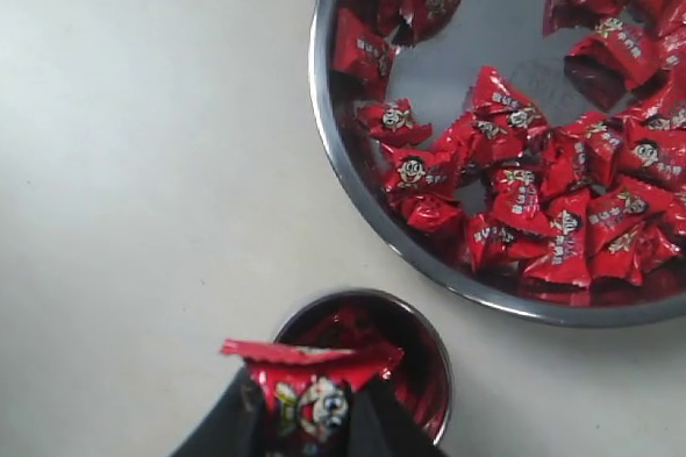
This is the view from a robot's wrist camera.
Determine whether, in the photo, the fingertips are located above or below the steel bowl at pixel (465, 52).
Below.
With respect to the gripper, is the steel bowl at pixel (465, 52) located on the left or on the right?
right
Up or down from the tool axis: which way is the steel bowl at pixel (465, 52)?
Up.
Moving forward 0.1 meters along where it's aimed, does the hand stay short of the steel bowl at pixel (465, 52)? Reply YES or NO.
YES.
